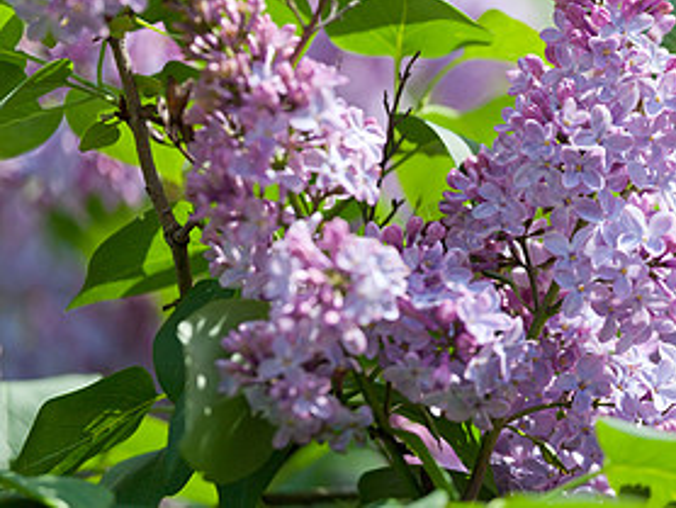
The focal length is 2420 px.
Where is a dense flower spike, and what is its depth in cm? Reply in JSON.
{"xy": [567, 224], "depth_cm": 67.5}
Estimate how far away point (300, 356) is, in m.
0.630
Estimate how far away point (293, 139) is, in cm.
65.1
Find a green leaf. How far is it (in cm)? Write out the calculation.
Location: (215, 411)
Edges: (210, 305), (229, 482)
Apparent size = sqrt((229 - 210)^2 + (482 - 305)^2) = 178 px
Actual size: about 4.8 cm
Depth = focal length * actual size / apparent size = 2420 * 4.8 / 178 = 65.3 cm
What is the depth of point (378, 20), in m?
0.765
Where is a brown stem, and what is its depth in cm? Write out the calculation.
Location: (149, 168)
Edges: (113, 37), (188, 290)
Apparent size = sqrt((188 - 113)^2 + (290 - 37)^2) = 264 px
Actual size: about 7.8 cm
Depth = focal length * actual size / apparent size = 2420 * 7.8 / 264 = 71.5 cm
